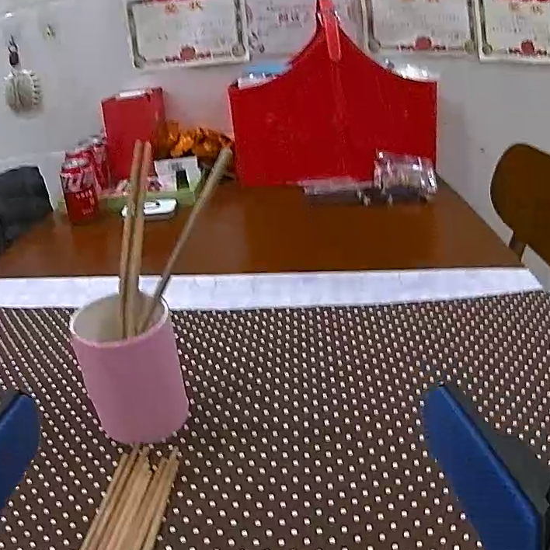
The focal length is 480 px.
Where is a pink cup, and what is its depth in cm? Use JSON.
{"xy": [133, 380], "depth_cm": 35.2}
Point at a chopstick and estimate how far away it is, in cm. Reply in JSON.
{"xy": [162, 285], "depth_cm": 38.3}
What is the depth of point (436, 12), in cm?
92.9
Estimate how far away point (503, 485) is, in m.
0.07
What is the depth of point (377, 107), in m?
0.86
